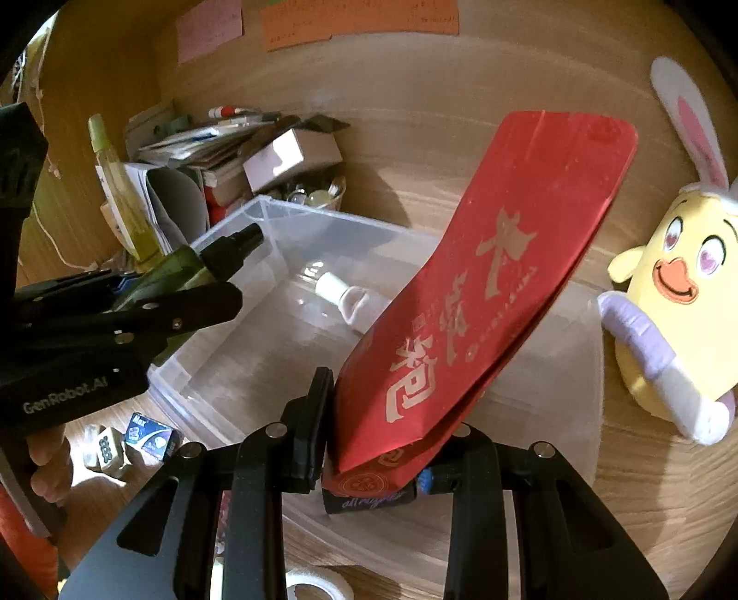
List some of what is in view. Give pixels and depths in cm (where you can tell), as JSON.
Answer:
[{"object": "bin", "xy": [323, 217], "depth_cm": 19.2}, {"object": "tape roll", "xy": [314, 581]}, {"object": "white-capped tube", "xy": [341, 295], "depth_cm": 21.1}, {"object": "red foil pouch", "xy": [484, 295], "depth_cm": 5.8}]

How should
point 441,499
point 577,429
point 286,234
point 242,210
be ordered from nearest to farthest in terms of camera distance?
point 577,429, point 441,499, point 242,210, point 286,234

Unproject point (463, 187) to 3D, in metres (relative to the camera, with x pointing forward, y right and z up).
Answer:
(0.244, 0.095, 0.113)

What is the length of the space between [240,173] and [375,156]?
141 millimetres

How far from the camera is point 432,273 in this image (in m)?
0.08

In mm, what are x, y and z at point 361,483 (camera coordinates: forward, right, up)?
(77, -1, -56)

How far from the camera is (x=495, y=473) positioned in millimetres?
58

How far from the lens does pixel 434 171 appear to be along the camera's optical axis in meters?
0.25

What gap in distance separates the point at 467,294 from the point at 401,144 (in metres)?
0.23

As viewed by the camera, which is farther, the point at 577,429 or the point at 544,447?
the point at 577,429

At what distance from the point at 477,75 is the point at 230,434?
330 millimetres

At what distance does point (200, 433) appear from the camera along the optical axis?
160mm

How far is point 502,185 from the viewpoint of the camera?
6.5 centimetres

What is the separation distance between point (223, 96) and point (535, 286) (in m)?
0.42

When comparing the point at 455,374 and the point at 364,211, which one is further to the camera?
the point at 364,211

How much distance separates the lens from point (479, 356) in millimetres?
52

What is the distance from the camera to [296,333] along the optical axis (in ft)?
0.71

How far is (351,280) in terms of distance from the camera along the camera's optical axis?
8.87 inches
